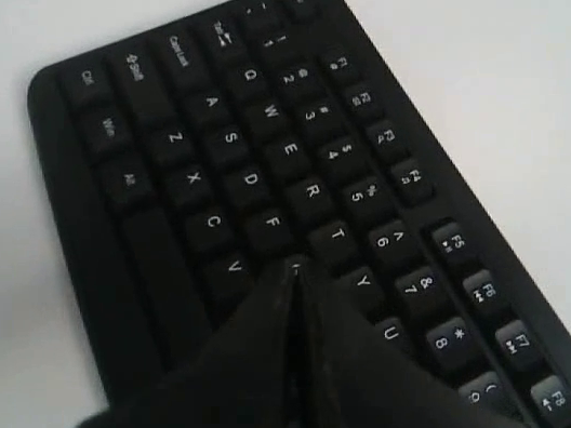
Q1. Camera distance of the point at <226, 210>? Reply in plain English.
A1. 19.4 centimeters or so.

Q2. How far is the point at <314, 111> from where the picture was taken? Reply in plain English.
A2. Maybe 20.8 centimeters.

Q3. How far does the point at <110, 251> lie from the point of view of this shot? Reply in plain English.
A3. The camera is 19.1 centimeters from the point at <110, 251>.

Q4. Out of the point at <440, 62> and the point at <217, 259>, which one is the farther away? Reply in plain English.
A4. The more distant is the point at <440, 62>.

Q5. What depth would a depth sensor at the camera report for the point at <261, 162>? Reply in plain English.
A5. The depth is 20.1 centimeters.

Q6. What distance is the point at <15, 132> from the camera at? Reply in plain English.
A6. The depth is 21.6 centimeters.

